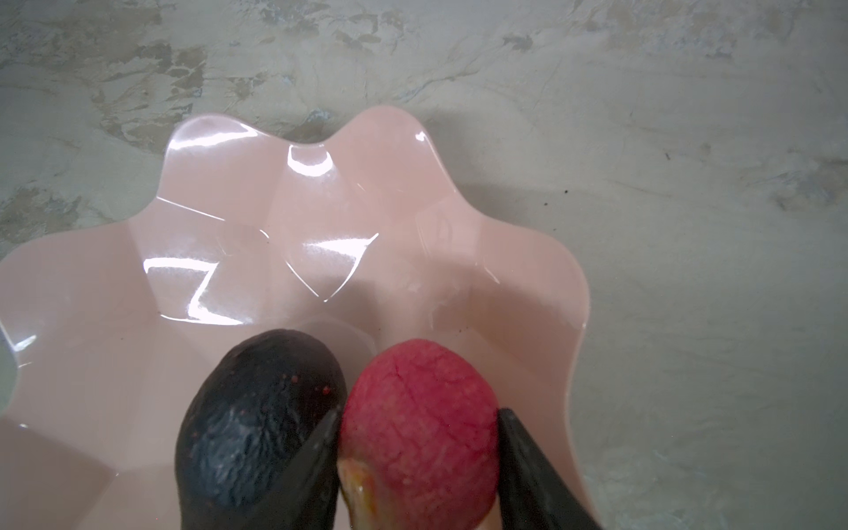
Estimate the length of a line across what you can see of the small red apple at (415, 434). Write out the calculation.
Actual span ≈ 4.6 cm
Endpoints: (339, 434), (497, 434)
Span in pixels = 497 - 339 = 158 px
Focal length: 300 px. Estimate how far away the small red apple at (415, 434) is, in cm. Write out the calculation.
Distance from the camera = focal length · actual span / span in pixels = 300 · 4.6 / 158 = 8.7 cm
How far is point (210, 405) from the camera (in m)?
0.12
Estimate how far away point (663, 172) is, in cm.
19.1
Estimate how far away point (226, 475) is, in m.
0.10
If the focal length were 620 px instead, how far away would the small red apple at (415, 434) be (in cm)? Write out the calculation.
Distance from the camera = focal length · actual span / span in pixels = 620 · 4.6 / 158 = 18.1 cm
